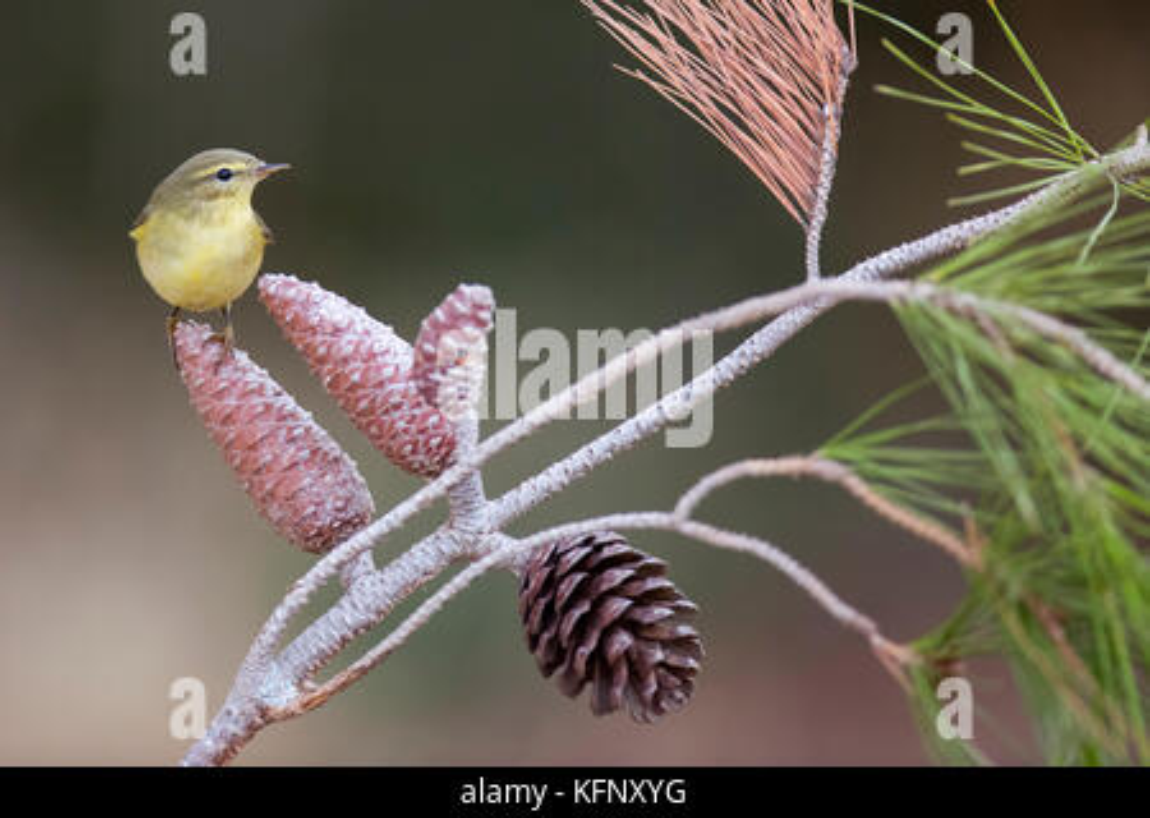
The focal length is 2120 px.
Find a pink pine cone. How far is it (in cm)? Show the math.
Location: (274, 446)
Endpoints: (177, 328), (348, 535)
Apparent size = sqrt((348 - 177)^2 + (535 - 328)^2) = 268 px
Actual size ≈ 8.0 cm
Depth = focal length * actual size / apparent size = 2120 * 8.0 / 268 = 63.3 cm
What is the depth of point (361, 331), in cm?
63.2
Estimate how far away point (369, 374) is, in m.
0.627
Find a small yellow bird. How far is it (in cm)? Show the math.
Location: (205, 233)
Endpoints: (177, 366), (226, 149)
Apparent size = sqrt((226 - 177)^2 + (366 - 149)^2) = 222 px
Actual size ≈ 7.0 cm
Depth = focal length * actual size / apparent size = 2120 * 7.0 / 222 = 66.8 cm
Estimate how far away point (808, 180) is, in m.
0.662
